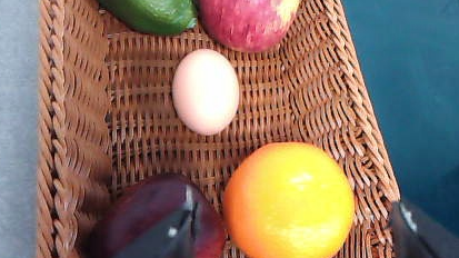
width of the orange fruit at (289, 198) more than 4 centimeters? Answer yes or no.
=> Yes
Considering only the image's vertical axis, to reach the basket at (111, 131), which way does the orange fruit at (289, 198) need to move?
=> Up
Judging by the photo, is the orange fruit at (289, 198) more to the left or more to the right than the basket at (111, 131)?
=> Right
